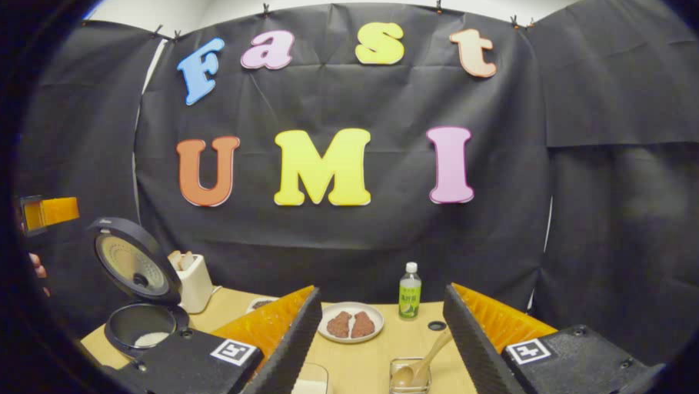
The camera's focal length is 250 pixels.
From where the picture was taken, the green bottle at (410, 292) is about 62 centimeters away.
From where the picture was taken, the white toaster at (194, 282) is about 63 centimeters away.
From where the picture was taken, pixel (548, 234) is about 76 centimeters away.
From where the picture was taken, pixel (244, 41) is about 81 centimeters away.
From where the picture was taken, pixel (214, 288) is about 80 centimeters away.
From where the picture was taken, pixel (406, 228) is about 86 centimeters away.
